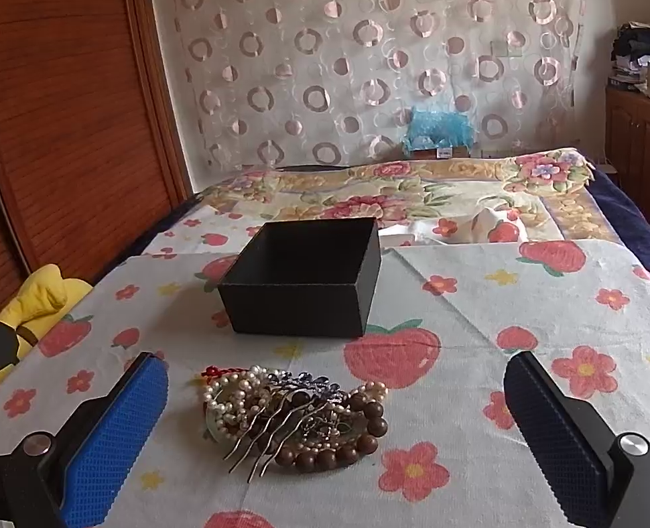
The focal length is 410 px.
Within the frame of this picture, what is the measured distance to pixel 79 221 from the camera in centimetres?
99.8

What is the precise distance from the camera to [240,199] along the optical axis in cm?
139.4

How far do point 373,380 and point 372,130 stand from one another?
6.499 ft

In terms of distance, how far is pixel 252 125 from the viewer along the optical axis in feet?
7.269

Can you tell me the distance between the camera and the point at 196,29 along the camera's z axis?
1965 millimetres

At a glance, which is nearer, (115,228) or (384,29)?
(115,228)

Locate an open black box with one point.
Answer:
(302,275)

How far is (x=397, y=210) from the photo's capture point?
4.021 ft

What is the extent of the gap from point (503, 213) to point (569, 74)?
143.6 centimetres

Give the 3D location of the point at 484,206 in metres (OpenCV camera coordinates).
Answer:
(0.464, -0.166, 1.137)

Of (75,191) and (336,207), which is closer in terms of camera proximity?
(75,191)

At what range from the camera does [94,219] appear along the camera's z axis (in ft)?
3.471

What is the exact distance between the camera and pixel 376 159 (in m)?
2.182

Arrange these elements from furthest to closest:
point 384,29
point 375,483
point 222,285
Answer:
point 384,29 → point 222,285 → point 375,483

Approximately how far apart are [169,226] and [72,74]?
1.851 ft

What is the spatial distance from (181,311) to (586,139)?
221.6 cm

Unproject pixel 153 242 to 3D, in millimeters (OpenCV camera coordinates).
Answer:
(-475, -54, 1074)

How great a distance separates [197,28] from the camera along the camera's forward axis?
1.961m
